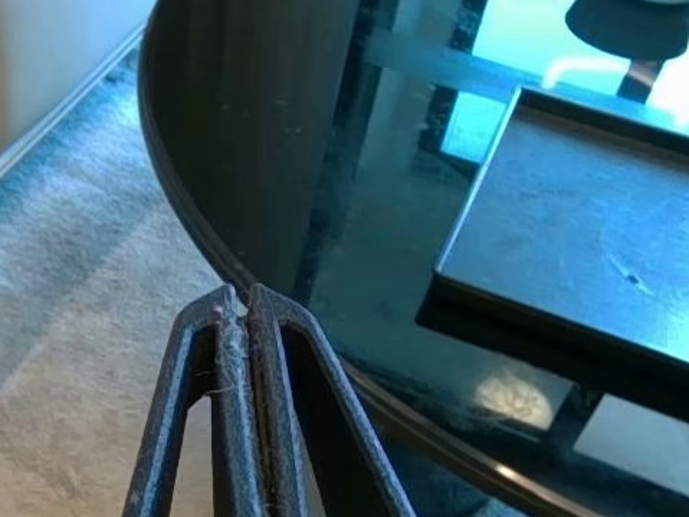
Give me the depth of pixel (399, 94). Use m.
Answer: 0.754 m
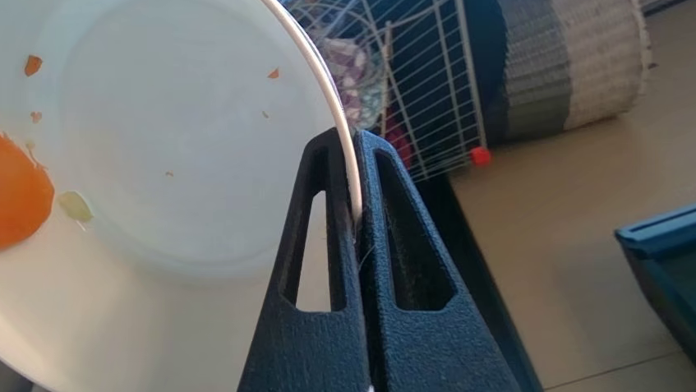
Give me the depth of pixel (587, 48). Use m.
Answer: 0.973 m
